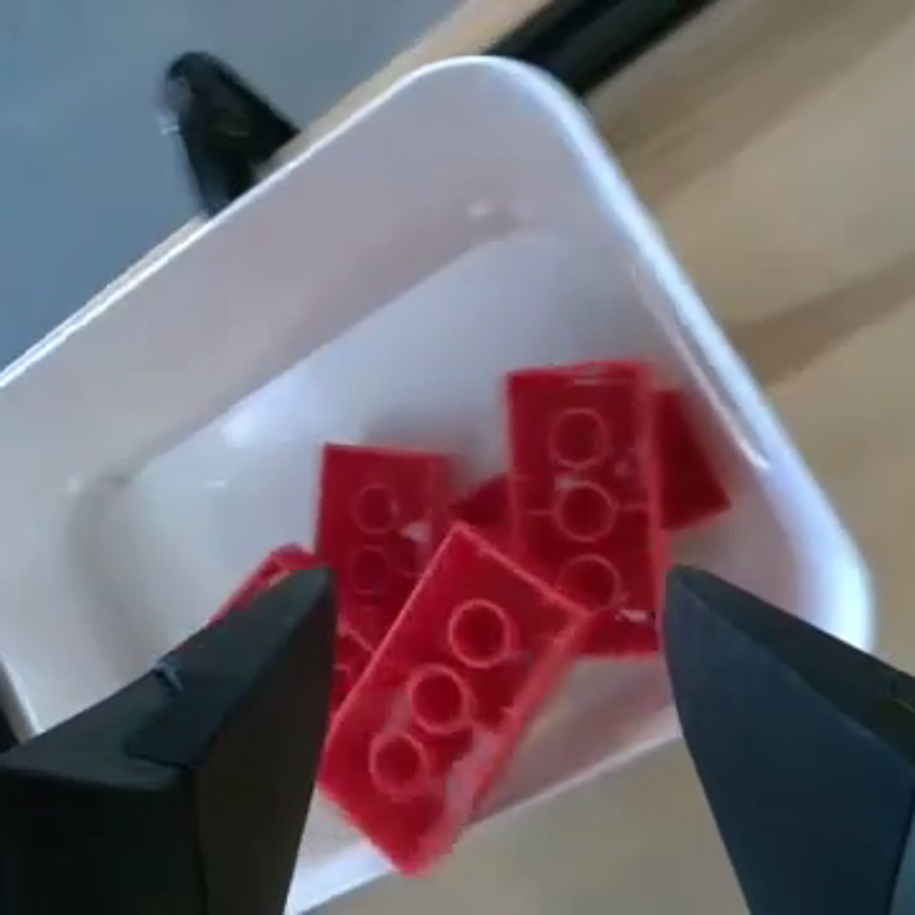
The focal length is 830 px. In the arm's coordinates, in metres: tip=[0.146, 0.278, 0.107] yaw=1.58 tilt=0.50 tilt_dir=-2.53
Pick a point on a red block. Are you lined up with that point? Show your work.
Red block: at (474, 657)
Going straight down, the gripper lands at: (583, 570)
Error right in the image ≈ -0.019 m
Error up in the image ≈ -0.016 m
Image right, in the arm's axes = (cos(yaw), sin(yaw)) = (cos(1.58), sin(1.58)) = (-0.009, 1.000)
Image up, in the arm's axes = (-sin(yaw), cos(yaw)) = (-1.000, -0.009)
Move = error right × image right + error up × image up = -0.019 × (-0.009, 1.000) + (-0.016) × (-1.000, -0.009) = (0.016, -0.019) m
Target = tip + move = (0.146, 0.278) + (0.016, -0.019) = (0.162, 0.259) m
Length of the move = √(0.016² + (-0.019)²) = 0.025 m
Lined up (within 0.02 m)? 0.025 ≥ 0.02, so no
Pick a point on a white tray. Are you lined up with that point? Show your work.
White tray: at (440, 257)
Going straight down, the gripper lands at: (583, 570)
Error right in the image ≈ -0.043 m
Error up in the image ≈ 0.083 m
Image right, in the arm's axes = (cos(yaw), sin(yaw)) = (cos(1.58), sin(1.58)) = (-0.009, 1.000)
Image up, in the arm's axes = (-sin(yaw), cos(yaw)) = (-1.000, -0.009)
Move = error right × image right + error up × image up = -0.043 × (-0.009, 1.000) + 0.083 × (-1.000, -0.009) = (-0.083, -0.044) m
Target = tip + move = (0.146, 0.278) + (-0.083, -0.044) = (0.063, 0.234) m
Length of the move = √((-0.083)² + (-0.044)²) = 0.094 m
Lined up (within 0.02 m)? 0.094 ≥ 0.02, so no
